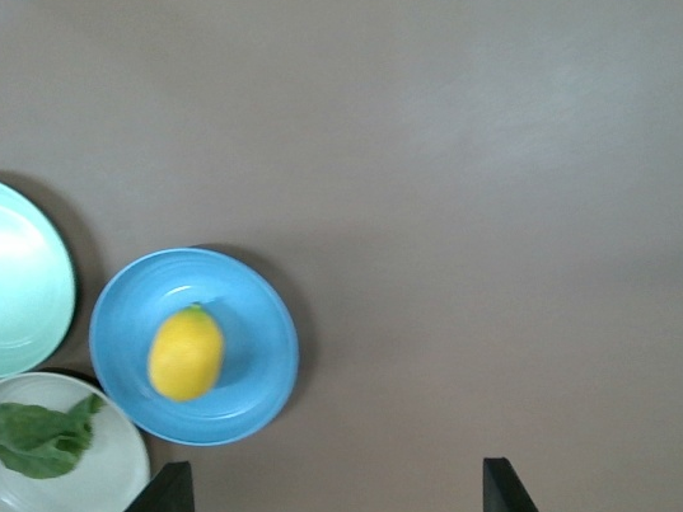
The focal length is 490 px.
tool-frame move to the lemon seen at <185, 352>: left by 15.1 cm, down by 2.8 cm, forward by 26.8 cm
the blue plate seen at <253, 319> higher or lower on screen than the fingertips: higher
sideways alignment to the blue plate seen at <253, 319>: left by 10.0 cm
